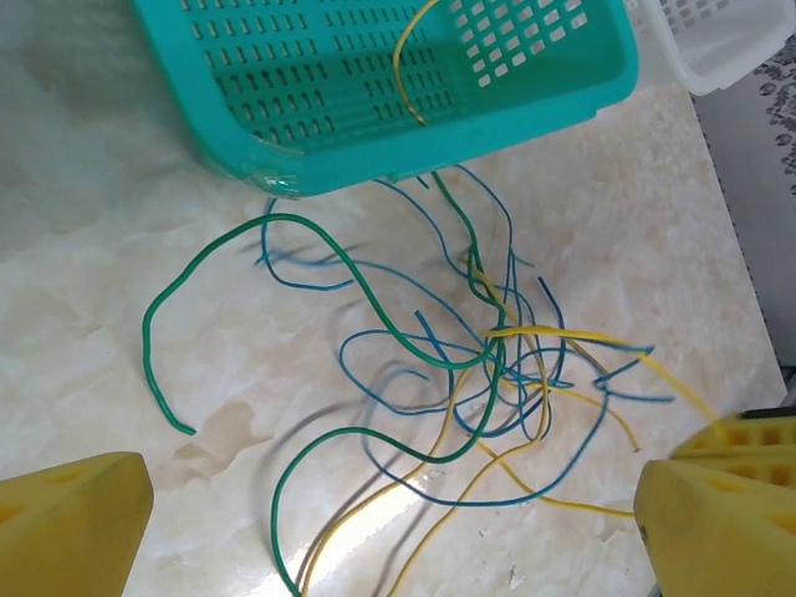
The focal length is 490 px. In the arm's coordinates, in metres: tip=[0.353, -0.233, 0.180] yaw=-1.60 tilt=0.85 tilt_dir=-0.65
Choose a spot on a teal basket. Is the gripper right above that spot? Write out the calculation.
Teal basket: at (374, 142)
Where the gripper would land: (199, 433)
Error right in the picture ≈ 0.027 m
Error up in the picture ≈ 0.105 m
Picture right, in the arm's axes = (cos(yaw), sin(yaw)) = (cos(-1.60), sin(-1.60)) = (-0.029, -1.000)
Picture up, in the arm's axes = (-sin(yaw), cos(yaw)) = (1.000, -0.029)
Move = error right * picture right + error up * picture up = 0.027 * (-0.029, -1.000) + 0.105 * (1.000, -0.029) = (0.104, -0.030) m
Target = tip + move = (0.353, -0.233) + (0.104, -0.030) = (0.457, -0.263) m
Distance to move = sqrt(0.104^2 + (-0.030)^2) = 0.108 m
Lined up (within 0.02 m)? 0.108 >= 0.02, so no
